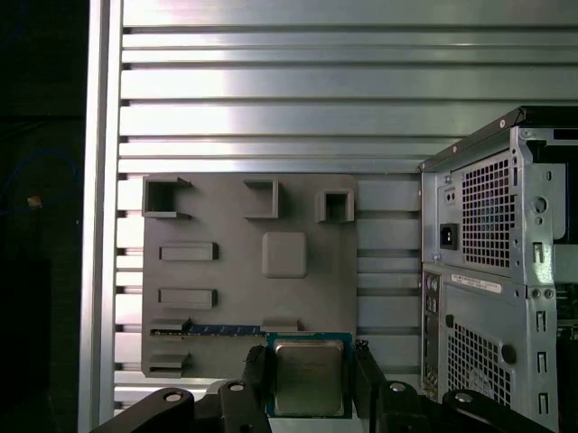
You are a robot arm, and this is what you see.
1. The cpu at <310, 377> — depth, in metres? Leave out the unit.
0.151
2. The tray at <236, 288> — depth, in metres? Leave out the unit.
0.363
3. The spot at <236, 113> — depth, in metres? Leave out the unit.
0.378
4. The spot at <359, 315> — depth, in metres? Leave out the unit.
0.365
